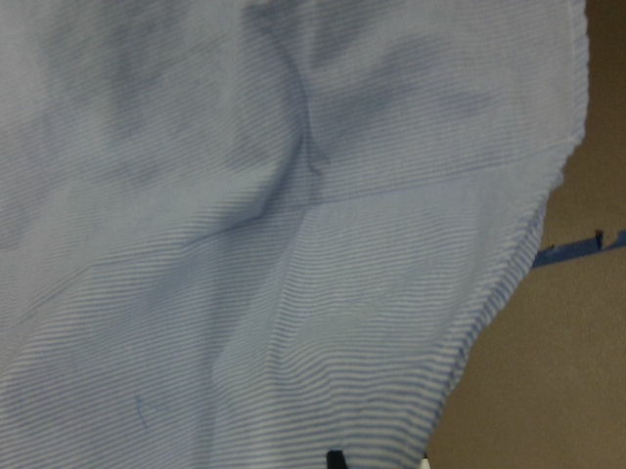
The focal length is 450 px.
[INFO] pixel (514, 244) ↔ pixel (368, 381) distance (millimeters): 87
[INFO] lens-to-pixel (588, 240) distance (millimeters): 267
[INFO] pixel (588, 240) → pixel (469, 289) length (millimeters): 123
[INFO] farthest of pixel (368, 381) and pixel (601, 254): pixel (601, 254)
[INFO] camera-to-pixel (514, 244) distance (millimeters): 197
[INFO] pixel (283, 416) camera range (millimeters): 189
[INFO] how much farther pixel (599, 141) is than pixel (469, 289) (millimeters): 61
